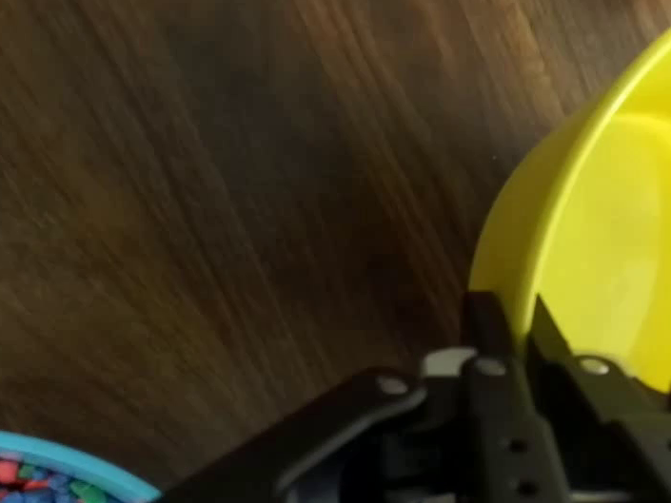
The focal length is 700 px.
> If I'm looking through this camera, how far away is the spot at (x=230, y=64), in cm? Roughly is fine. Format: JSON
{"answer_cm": 23}
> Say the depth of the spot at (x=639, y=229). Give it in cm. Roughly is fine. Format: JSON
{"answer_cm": 23}
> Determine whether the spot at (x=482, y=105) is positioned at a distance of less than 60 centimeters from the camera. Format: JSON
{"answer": true}
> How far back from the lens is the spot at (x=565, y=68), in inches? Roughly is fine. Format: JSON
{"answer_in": 11}
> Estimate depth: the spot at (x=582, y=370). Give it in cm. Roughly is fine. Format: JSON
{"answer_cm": 12}
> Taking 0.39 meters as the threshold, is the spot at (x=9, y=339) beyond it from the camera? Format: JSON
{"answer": false}
